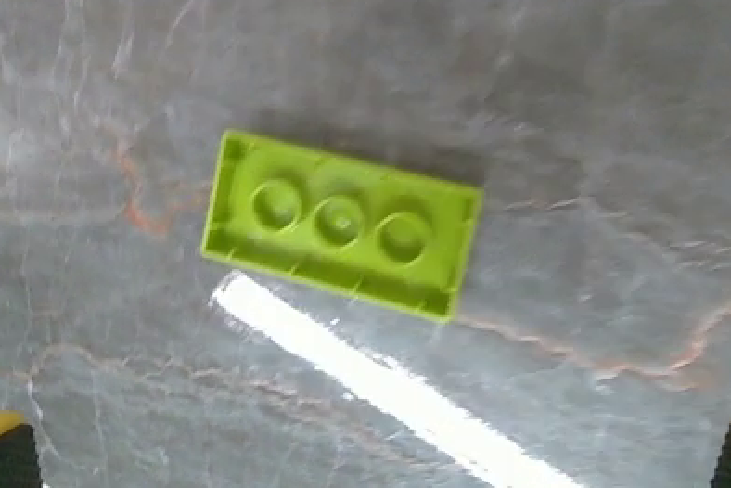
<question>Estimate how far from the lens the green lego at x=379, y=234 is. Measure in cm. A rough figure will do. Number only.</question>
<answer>17</answer>
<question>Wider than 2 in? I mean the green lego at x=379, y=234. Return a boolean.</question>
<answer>false</answer>
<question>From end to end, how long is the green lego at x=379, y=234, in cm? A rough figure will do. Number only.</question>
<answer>6</answer>
